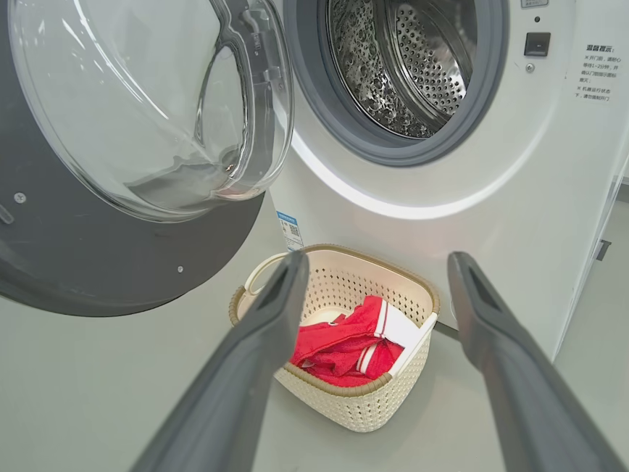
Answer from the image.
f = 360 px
Operator: Figure out whether the spot at pixel (111, 407) or the spot at pixel (622, 100) is nearer the camera. Tell me briefly.
Robot: The spot at pixel (622, 100).
Operator: Tell me how far into the scene the spot at pixel (332, 59) sits, measured from the camera. (in mm) Tell me briefly.
Robot: About 548 millimeters.
Operator: Would you say the spot at pixel (374, 134) sits under 1000 millimeters away from the camera? (yes/no)
Robot: Yes
Operator: Depth-wise, which is further back, the spot at pixel (389, 143) or the spot at pixel (34, 410)? Answer in a sentence.
Robot: The spot at pixel (34, 410) is more distant.
Operator: What's the z-distance of the spot at pixel (392, 141) from the camera, in mm? Answer in a sentence.
Robot: That's 523 millimeters.
Operator: how far is the spot at pixel (622, 100) from the spot at pixel (374, 134) in real life
(in mm) Tell me briefly.
Robot: Approximately 325 millimeters.
Operator: Let me check the distance from the spot at pixel (332, 59) to the spot at pixel (34, 410). (in mm) Tell me briefly.
Robot: Looks like 745 millimeters.
